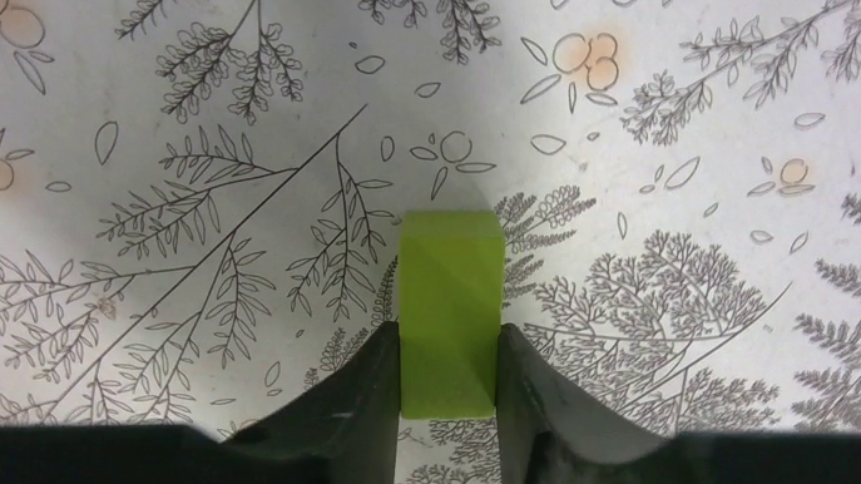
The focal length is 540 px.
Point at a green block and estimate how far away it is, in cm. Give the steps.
Pixel: (453, 245)
Edges: (399, 314), (499, 314)
Apparent size = 499 - 399 = 100 px
Actual size ≈ 2.4 cm
Depth = focal length · actual size / apparent size = 540 · 2.4 / 100 = 13.0 cm
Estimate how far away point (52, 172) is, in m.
0.137
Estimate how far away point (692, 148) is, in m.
0.146
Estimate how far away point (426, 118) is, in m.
0.138
